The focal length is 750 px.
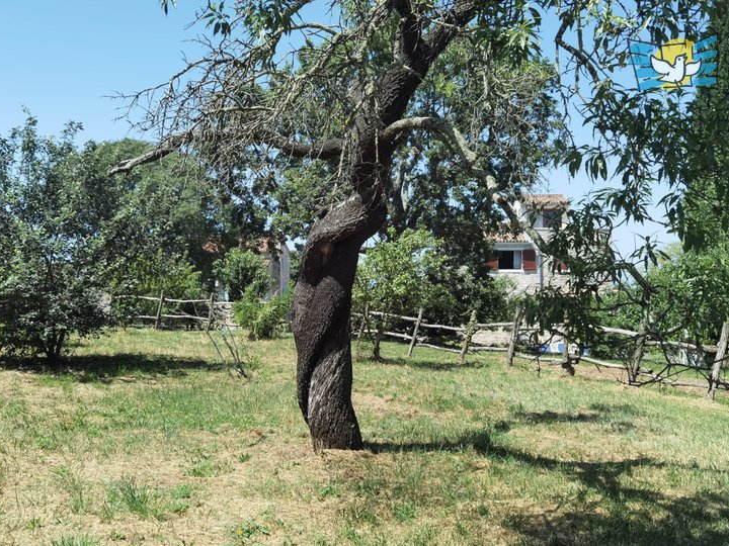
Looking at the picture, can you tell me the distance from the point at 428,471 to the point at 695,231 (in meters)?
3.75

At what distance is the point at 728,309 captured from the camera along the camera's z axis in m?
5.55

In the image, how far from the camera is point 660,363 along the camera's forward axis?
19.2 metres

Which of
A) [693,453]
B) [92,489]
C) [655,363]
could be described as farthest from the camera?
[655,363]

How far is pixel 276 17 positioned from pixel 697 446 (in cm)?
762

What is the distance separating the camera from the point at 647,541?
5.83 m

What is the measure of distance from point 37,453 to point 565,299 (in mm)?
5563

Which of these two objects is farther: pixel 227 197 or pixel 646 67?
pixel 227 197

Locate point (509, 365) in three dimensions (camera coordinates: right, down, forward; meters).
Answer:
(3.78, 2.41, 19.41)

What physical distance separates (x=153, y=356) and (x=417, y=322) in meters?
8.28

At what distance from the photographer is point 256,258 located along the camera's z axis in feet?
121

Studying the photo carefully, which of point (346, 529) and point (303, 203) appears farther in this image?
point (303, 203)

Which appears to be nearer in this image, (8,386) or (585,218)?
(585,218)

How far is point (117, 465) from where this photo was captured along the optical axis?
7.35 m

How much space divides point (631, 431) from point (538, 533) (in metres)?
5.31

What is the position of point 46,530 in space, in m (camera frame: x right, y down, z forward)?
(-2.35, 1.90, 5.50)

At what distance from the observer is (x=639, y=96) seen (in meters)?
5.32

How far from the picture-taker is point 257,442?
8592 mm

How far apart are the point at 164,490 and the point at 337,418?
1960mm

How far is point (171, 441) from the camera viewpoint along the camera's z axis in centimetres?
847

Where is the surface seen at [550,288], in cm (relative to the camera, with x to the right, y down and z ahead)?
(139, 12, 557)

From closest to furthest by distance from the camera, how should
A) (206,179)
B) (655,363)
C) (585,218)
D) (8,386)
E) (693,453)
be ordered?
(585,218) → (206,179) → (693,453) → (8,386) → (655,363)

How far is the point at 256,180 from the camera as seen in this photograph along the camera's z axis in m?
7.61
